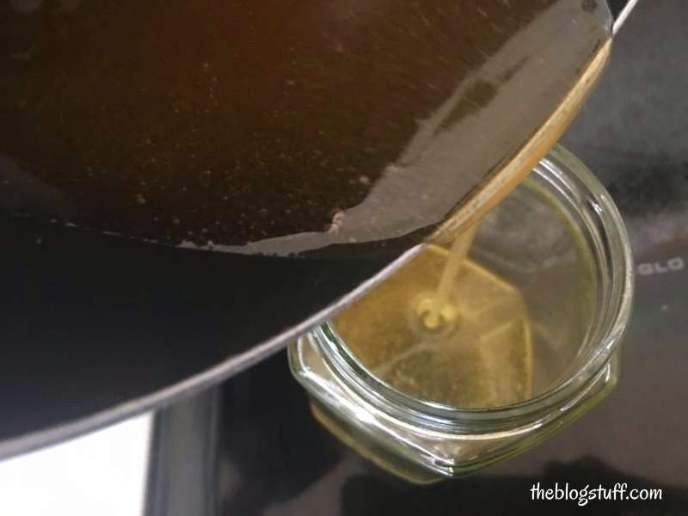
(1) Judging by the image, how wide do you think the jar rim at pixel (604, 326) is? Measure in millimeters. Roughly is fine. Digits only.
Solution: 58
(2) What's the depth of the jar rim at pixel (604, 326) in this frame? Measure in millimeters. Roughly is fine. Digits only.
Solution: 270
